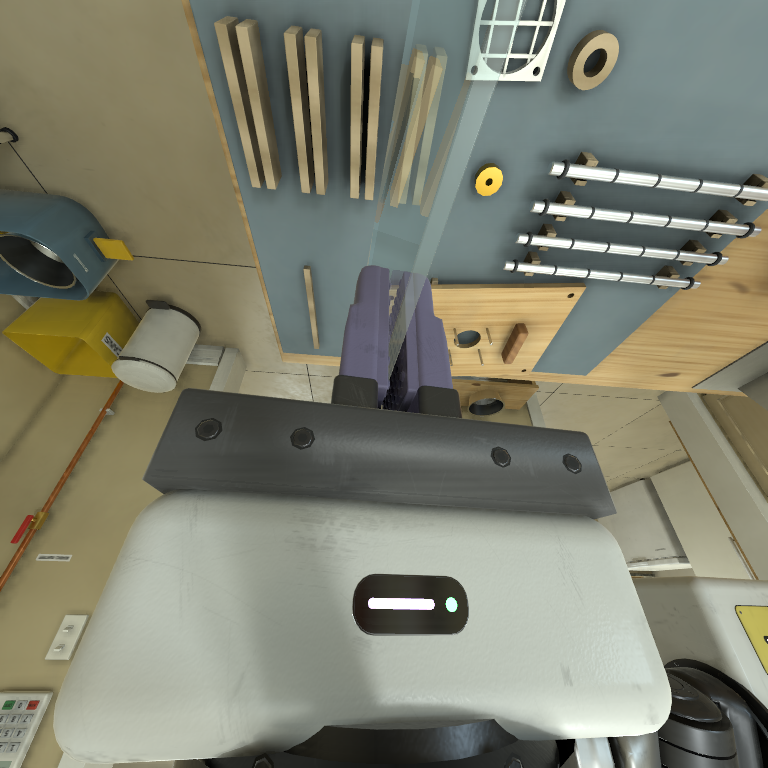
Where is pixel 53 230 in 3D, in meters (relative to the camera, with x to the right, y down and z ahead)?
(-1.108, -0.515, 1.045)

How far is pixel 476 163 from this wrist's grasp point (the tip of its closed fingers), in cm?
25.5

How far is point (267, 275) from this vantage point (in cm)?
39.9

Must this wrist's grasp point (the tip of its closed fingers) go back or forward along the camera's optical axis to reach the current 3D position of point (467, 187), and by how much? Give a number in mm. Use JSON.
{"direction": "forward", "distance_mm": 181}

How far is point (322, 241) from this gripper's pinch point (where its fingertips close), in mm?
276

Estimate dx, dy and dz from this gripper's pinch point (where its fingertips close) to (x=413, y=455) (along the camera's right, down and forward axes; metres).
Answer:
(0.005, 0.046, -0.062)

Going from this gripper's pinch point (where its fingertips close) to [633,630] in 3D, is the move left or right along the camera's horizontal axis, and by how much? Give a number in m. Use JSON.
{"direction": "right", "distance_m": 0.043}

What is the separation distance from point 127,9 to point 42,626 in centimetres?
185.6

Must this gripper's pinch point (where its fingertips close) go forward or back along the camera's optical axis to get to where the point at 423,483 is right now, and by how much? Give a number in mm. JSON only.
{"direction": "back", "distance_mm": 65}

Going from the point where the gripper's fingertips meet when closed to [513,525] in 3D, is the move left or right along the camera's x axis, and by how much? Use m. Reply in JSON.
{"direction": "right", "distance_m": 0.024}

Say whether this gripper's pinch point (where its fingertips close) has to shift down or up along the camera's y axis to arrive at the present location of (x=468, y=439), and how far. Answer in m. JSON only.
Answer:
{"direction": "down", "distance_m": 0.044}

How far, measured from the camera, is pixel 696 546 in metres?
2.857

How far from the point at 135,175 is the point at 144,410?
1.031m

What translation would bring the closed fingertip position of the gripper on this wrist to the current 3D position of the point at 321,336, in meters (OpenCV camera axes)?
(-0.100, -0.044, 0.364)

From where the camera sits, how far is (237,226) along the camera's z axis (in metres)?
1.199

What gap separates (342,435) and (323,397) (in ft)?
7.235

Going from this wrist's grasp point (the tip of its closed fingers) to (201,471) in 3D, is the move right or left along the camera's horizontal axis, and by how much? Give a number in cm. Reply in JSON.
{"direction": "left", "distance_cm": 3.4}

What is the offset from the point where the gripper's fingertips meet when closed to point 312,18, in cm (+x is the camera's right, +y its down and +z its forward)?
(-5.2, -22.7, 9.3)

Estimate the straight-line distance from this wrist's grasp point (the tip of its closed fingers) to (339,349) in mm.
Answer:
397

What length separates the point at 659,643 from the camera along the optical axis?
0.433 meters
